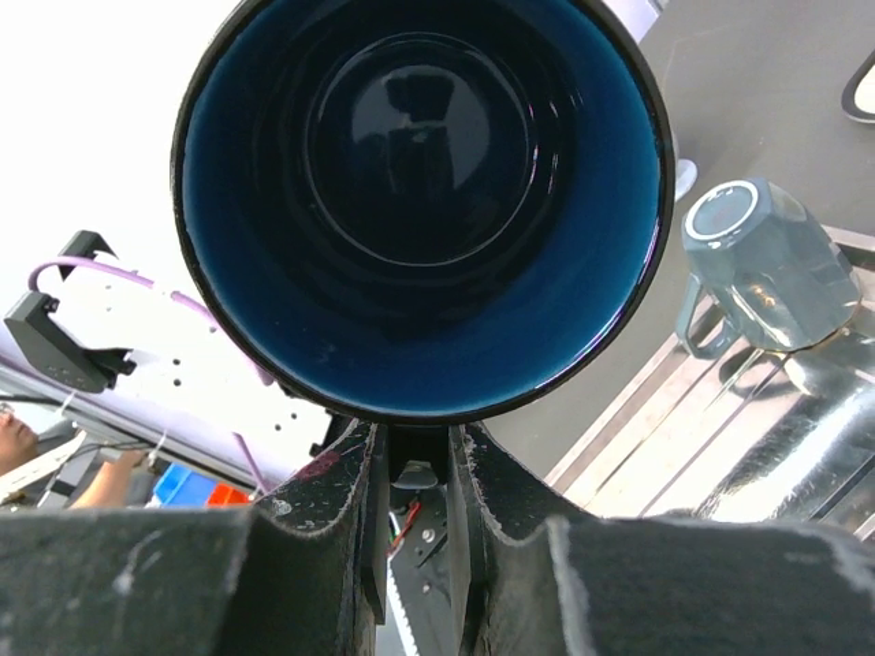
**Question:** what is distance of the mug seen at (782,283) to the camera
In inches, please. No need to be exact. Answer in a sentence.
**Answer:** Its depth is about 13 inches.

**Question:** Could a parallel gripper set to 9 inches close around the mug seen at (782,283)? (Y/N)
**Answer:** Y

